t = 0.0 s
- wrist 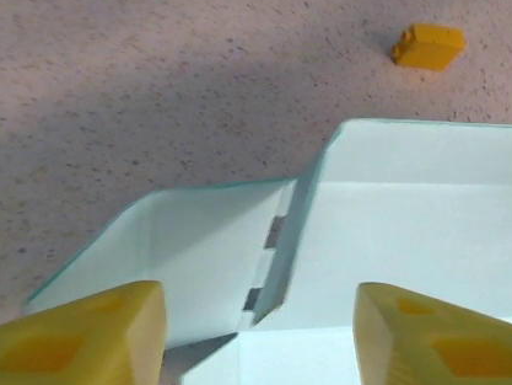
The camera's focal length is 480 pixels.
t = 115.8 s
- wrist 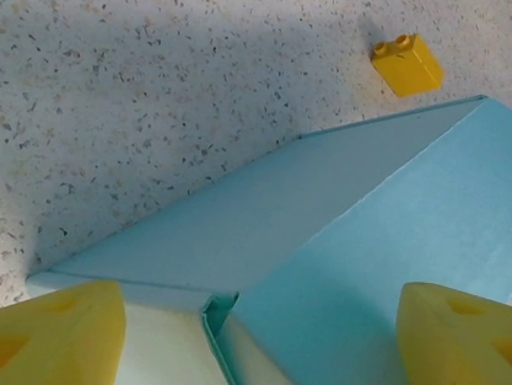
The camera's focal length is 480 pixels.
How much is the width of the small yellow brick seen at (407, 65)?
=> 0.036 meters.
